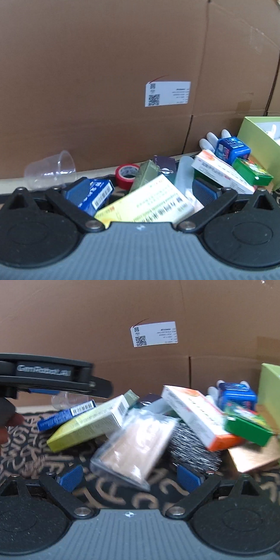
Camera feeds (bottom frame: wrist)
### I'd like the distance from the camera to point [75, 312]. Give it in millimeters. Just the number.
249

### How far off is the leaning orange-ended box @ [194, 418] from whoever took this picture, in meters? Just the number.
0.178

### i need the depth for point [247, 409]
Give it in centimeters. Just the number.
18.7

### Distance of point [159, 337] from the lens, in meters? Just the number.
0.261

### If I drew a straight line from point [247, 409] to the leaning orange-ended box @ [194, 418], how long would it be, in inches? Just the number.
3.5

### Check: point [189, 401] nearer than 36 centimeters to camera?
Yes.

